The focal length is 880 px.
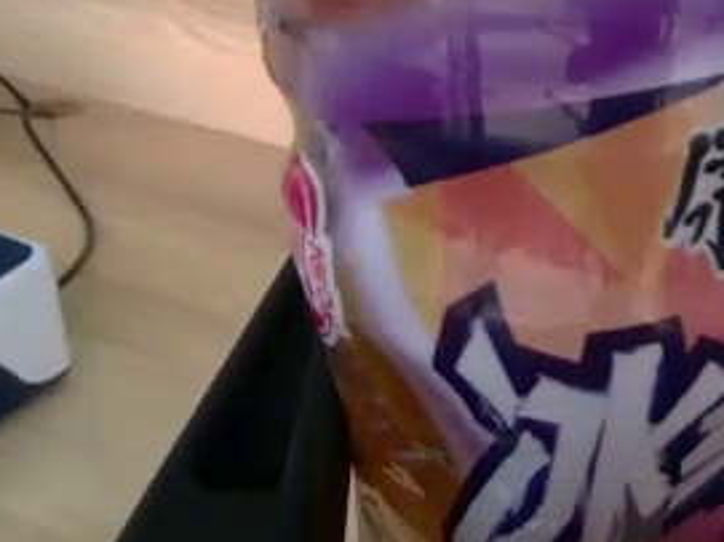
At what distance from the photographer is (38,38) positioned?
2.513 ft

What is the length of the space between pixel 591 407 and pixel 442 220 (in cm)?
2.0

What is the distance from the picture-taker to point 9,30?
30.74 inches

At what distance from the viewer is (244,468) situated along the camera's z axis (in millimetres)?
86

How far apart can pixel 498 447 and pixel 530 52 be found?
35 millimetres

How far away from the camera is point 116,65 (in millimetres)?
733

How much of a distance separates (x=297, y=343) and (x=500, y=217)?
0.124 feet

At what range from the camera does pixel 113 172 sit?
632 millimetres

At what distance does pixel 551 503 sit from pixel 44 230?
20.44 inches

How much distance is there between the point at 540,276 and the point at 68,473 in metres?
0.333

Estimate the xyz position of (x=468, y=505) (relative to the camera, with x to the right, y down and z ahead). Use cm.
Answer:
(1.0, 2.2, 8.1)

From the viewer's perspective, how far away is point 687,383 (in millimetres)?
70

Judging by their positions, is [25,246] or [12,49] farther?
[12,49]

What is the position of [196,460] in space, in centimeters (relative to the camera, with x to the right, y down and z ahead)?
(-1.5, 1.8, 8.4)

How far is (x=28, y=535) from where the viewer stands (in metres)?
0.336

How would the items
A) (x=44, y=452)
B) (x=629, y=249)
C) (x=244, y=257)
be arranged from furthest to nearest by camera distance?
1. (x=244, y=257)
2. (x=44, y=452)
3. (x=629, y=249)

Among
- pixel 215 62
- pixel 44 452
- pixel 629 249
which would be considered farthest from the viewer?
pixel 215 62

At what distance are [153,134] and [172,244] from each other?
0.602ft

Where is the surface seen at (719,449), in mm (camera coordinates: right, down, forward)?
(32, 16, 74)

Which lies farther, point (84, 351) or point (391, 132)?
point (84, 351)

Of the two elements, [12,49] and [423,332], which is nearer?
[423,332]

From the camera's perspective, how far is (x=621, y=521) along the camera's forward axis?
77 millimetres

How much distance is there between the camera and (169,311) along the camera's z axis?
47.3 cm
